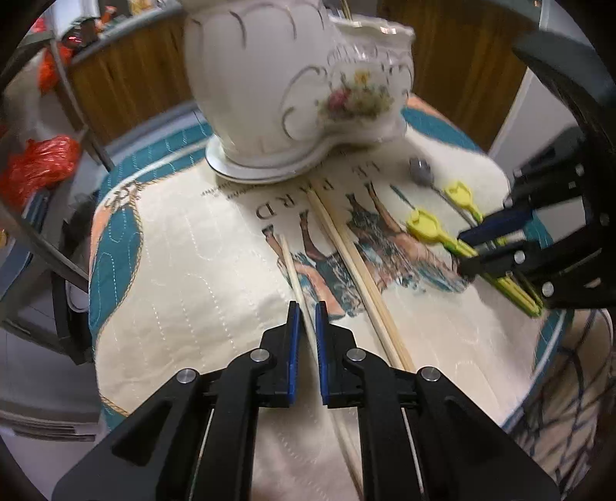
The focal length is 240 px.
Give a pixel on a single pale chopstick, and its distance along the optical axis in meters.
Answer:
(291, 266), 0.140 meters

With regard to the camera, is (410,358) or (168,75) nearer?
(410,358)

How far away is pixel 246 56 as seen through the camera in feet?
0.263

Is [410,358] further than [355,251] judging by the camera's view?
No

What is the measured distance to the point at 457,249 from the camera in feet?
0.459

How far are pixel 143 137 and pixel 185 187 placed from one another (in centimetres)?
152.4

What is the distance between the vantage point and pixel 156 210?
16.2 centimetres

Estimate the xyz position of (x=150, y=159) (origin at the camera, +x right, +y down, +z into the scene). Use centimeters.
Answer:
(-15.0, -9.1, 18.1)

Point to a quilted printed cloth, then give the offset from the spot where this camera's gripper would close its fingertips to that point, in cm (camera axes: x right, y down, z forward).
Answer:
(185,262), offset (-7.8, -2.9, 1.1)

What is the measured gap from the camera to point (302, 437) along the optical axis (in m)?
0.092

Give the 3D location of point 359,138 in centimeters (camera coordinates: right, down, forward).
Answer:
(4.3, -9.1, 17.0)

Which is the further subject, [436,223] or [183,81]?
[183,81]

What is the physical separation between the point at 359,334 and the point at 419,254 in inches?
2.62

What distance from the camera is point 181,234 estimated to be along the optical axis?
0.499 ft

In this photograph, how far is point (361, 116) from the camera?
0.154 meters

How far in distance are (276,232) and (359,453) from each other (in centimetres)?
14.0

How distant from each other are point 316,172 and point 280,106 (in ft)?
0.251

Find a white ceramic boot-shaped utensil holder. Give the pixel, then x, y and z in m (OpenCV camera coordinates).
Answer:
(293, 85), at (-0.006, -0.086, 0.100)

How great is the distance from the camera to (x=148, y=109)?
1015 millimetres

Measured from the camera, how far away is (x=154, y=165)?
18.0 cm
